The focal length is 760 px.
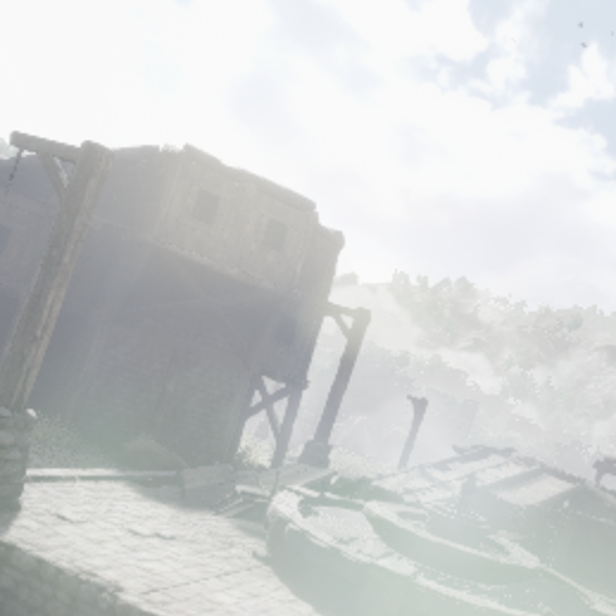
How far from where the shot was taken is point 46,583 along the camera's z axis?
27.4ft

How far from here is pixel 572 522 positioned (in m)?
24.5

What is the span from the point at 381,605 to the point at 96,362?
1753 centimetres

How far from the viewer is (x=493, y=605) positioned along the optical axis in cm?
958

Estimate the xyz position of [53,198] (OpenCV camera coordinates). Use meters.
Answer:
(-8.01, -3.34, 26.54)

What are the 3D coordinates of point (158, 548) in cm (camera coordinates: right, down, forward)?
(-199, 331, 1043)

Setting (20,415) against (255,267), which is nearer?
(20,415)

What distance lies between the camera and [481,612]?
30.6ft

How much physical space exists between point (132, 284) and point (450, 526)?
15340mm

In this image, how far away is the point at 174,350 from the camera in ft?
86.3

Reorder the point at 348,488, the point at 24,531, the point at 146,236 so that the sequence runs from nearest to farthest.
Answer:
the point at 24,531 < the point at 348,488 < the point at 146,236

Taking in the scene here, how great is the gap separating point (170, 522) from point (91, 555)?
2.71m

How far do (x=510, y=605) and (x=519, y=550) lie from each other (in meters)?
1.91

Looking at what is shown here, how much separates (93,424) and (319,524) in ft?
47.4

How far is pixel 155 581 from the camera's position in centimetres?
906

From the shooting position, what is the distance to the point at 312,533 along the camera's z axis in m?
10.7

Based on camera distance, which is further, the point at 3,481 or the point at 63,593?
the point at 3,481

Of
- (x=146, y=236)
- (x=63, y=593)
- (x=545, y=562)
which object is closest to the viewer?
(x=63, y=593)

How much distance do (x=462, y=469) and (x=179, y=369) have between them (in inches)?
529

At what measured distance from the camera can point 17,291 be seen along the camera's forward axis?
88.0ft

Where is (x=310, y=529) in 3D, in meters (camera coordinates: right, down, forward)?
(0.07, 3.29, 11.01)

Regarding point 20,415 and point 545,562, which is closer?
point 20,415

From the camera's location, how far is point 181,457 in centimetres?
2503
